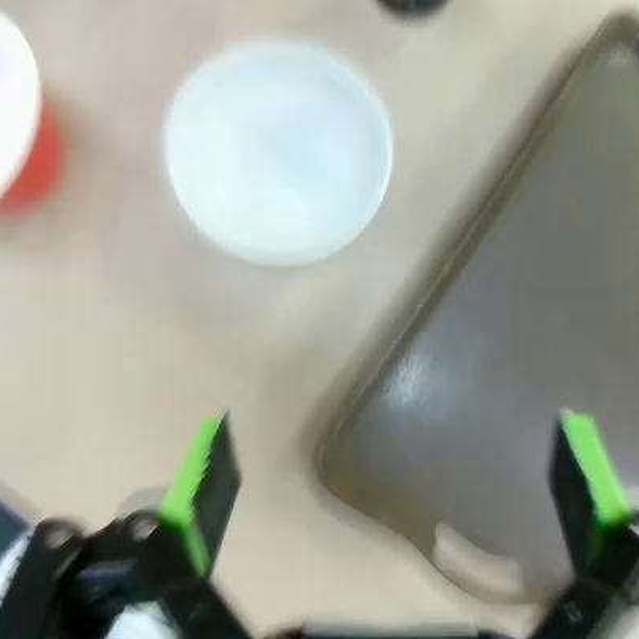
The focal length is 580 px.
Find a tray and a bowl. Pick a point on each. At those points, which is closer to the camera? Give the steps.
Tray: at (620, 288), depth ≈ 37.8 cm
Bowl: at (277, 150), depth ≈ 33.0 cm
Depths: 33.0 < 37.8
Answer: bowl
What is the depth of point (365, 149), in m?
0.341
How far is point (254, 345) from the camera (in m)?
0.327
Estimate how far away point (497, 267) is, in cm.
35.7
